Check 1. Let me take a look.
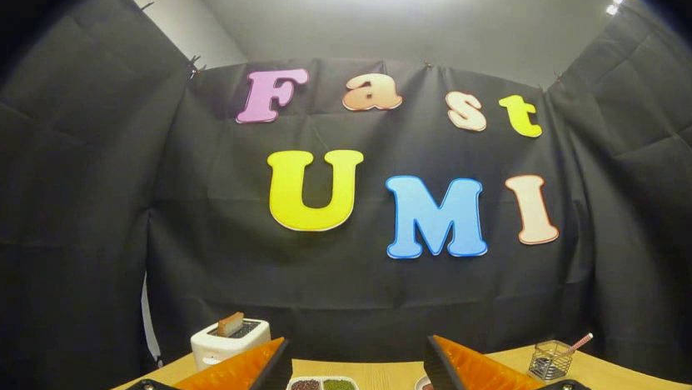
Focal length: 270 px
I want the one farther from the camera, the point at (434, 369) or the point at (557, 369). The point at (557, 369)
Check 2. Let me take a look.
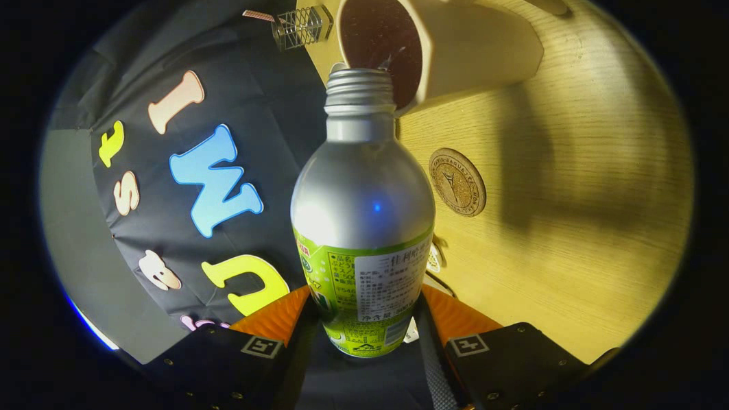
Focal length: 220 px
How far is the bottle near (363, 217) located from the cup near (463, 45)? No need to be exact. 8 centimeters
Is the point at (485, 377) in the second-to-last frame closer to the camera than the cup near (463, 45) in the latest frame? No
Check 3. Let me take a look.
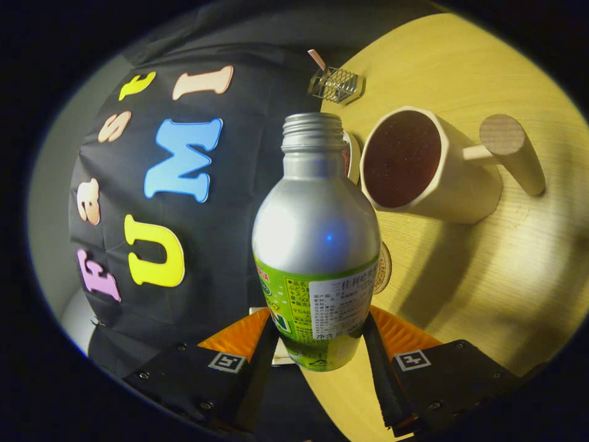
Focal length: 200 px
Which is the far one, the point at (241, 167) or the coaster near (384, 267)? The point at (241, 167)
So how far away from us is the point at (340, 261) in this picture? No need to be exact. 7 centimeters
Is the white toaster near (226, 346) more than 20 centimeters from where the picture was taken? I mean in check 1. Yes
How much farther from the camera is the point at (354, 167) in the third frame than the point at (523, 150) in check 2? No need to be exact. 17 centimeters
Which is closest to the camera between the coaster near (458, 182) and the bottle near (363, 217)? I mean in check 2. The bottle
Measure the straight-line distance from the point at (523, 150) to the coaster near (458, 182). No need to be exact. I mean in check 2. 11 centimeters
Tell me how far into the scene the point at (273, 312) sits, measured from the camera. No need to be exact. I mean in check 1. 73 centimeters
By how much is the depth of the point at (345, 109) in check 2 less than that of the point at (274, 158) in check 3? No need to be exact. 59 centimeters
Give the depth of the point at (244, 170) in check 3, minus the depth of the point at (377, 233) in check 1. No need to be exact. -17 centimeters
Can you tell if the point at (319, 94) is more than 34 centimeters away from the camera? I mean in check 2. Yes
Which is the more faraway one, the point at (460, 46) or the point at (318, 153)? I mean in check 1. The point at (460, 46)
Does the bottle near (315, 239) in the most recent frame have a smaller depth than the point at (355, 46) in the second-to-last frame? Yes
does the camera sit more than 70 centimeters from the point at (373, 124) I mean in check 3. No
